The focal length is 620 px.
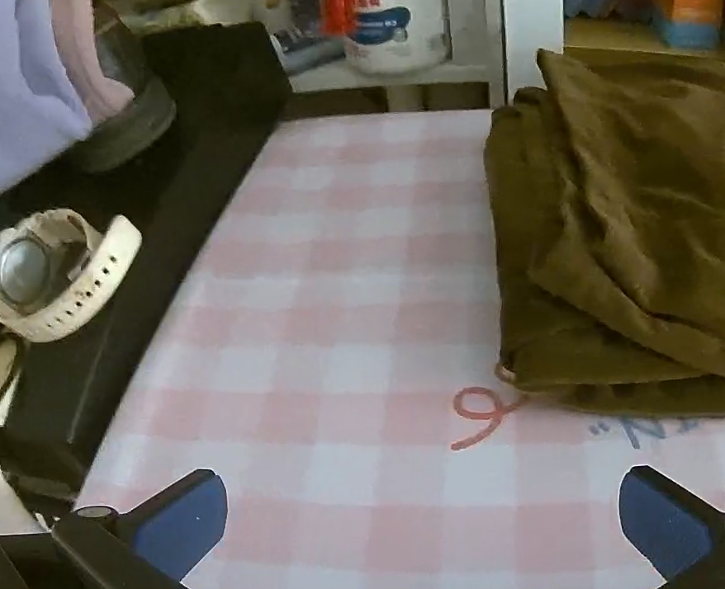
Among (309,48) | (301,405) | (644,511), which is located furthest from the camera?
(309,48)

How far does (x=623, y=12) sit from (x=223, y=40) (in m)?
0.31

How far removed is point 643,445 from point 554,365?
0.159ft

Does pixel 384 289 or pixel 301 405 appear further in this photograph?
pixel 384 289

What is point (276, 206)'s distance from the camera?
369mm

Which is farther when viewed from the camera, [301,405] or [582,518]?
[301,405]

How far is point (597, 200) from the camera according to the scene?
0.766 ft

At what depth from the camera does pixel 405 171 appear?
375 mm

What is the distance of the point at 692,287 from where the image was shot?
21.0 centimetres

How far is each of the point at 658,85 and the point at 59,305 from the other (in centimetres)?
34.4

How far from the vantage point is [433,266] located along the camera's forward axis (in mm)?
306

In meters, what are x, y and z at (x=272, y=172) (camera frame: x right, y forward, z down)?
(-0.060, 0.400, -0.080)

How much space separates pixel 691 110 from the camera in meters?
0.28

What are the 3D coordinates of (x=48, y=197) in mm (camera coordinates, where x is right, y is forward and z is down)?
(-188, 330, -59)

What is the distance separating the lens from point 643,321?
206mm

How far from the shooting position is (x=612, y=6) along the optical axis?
424mm

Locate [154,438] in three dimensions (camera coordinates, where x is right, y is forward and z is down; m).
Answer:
(-0.092, 0.254, 0.062)

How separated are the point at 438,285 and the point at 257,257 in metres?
0.10

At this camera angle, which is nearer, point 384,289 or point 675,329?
point 675,329

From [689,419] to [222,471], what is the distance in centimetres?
18.8

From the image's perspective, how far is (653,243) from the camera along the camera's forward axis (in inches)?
8.96

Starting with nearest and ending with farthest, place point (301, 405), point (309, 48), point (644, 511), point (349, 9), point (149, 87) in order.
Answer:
point (644, 511) → point (301, 405) → point (149, 87) → point (349, 9) → point (309, 48)

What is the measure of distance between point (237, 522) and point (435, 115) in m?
0.31
